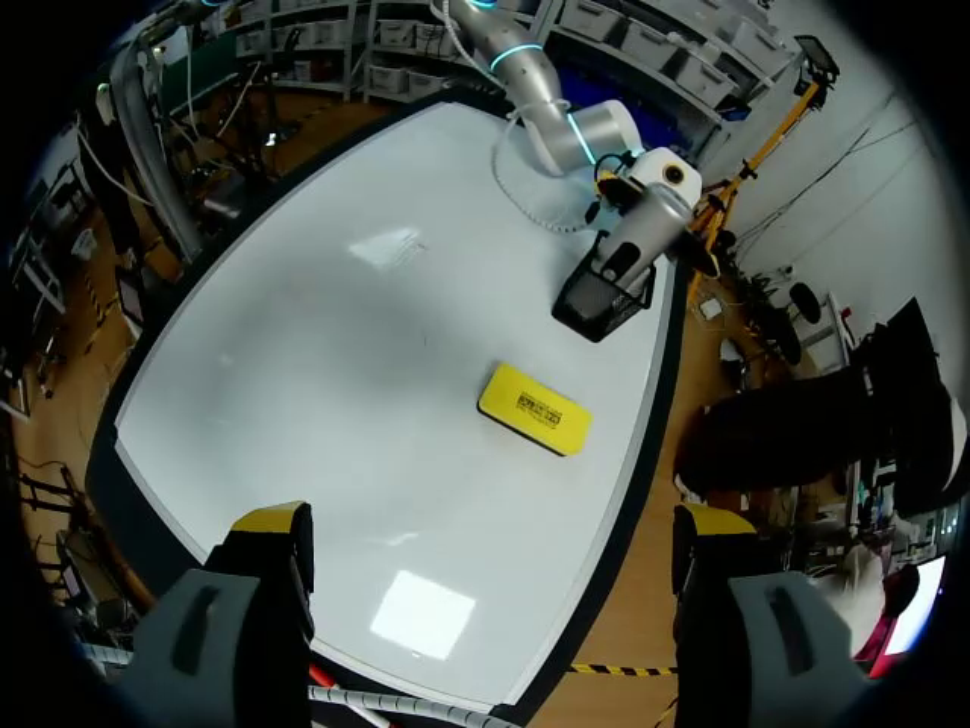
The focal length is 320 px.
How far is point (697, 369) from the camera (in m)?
1.487
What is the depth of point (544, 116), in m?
0.357
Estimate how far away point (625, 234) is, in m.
0.249
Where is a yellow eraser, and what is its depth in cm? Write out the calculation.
Position in the image: (513, 398)
Opposite edges: (488, 385), (584, 437)
Apparent size = √((584 − 488)² + (437 − 385)²) = 109 px
Actual size ≈ 10.8 cm
Distance from the camera = focal length × actual size / apparent size = 320 × 10.8 / 109 = 31.7 cm
